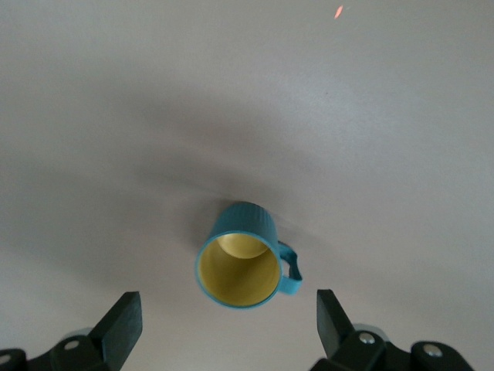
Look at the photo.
how far sideways is the small handle from the tool tip
Use centimeters. A rough figure will do. Just the number. Positive means left. -> -5
Along the approach axis only, how far from the fingertips to the cup? Use centimeters. A rough figure will do. Just the number. -> 19
Determine if the end effector, advanced 30 centimeters along its pointing direction, would still be short of the small handle. (Y/N) -> N
